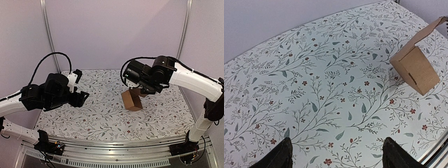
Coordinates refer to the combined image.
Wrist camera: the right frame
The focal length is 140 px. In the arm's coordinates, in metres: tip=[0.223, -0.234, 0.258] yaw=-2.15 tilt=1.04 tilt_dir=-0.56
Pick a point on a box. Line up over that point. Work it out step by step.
Box: pixel (414, 67)
Going straight down, the gripper lands at: (341, 154)
Offset right in the image ≈ 0.156 m
Offset up in the image ≈ 0.147 m
Image right, in the arm's axes = (cos(yaw), sin(yaw)) = (cos(-2.15), sin(-2.15)) = (-0.547, -0.837)
Image up, in the arm's axes = (-sin(yaw), cos(yaw)) = (0.837, -0.547)
Move = offset right × image right + offset up × image up = 0.156 × (-0.547, -0.837) + 0.147 × (0.837, -0.547) = (0.038, -0.211) m
Target = tip + move = (0.223, -0.234) + (0.038, -0.211) = (0.261, -0.445) m
Length of the move = √(0.038² + (-0.211)²) = 0.214 m
Lined up already (within 0.02 m)? 0.214 ≥ 0.02, so no
